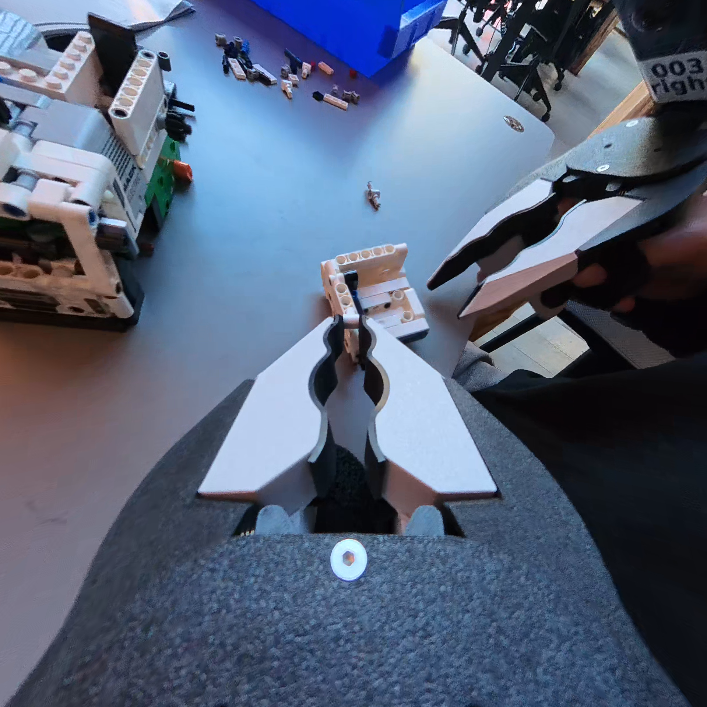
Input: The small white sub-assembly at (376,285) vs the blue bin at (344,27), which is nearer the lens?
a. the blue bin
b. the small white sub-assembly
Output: b. the small white sub-assembly
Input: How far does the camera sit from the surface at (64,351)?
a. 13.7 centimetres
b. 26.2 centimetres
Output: a. 13.7 centimetres
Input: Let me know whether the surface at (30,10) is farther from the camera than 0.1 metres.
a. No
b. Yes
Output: b. Yes
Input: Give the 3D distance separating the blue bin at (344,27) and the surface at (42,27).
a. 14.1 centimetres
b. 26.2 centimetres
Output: b. 26.2 centimetres
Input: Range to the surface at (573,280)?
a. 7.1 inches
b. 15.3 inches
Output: a. 7.1 inches
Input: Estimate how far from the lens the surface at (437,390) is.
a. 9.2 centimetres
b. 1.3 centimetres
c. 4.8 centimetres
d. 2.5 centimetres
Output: a. 9.2 centimetres
